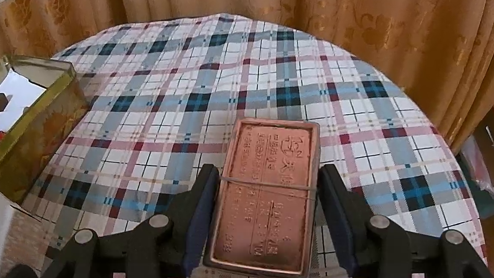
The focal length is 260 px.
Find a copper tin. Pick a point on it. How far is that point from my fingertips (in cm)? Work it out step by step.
Where the fingertips would meet: at (269, 175), depth ≈ 12.9 cm
Copper tin: at (266, 193), depth ≈ 10.5 cm
Forward = object depth - fingertip depth = 10.5 - 12.9 = -2.4 cm
Right of the fingertips ≈ -0.1 cm
Down from the fingertips ≈ 0.1 cm
Distance = √(forward² + right² + down²) = √((-2.4)² + (-0.1)² + 0.1²) = 2.4 cm
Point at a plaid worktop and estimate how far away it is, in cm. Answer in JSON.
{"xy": [178, 107], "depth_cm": 22.8}
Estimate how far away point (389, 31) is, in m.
0.480
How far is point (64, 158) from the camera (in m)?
0.180
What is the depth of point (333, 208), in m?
0.091
